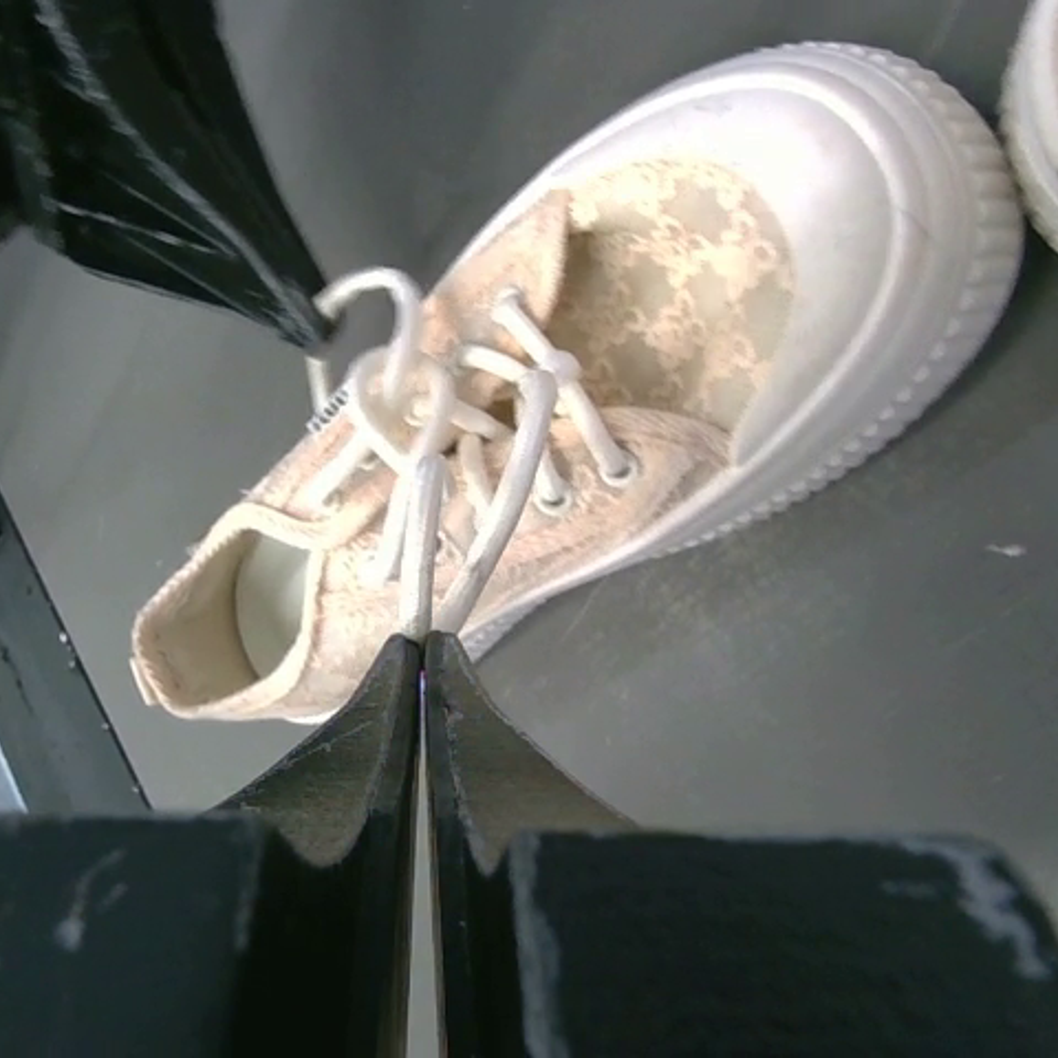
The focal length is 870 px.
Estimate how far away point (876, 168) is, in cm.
15.2
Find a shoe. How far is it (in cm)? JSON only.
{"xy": [757, 270], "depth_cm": 16.7}
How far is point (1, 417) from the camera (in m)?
0.480
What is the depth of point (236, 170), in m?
0.219
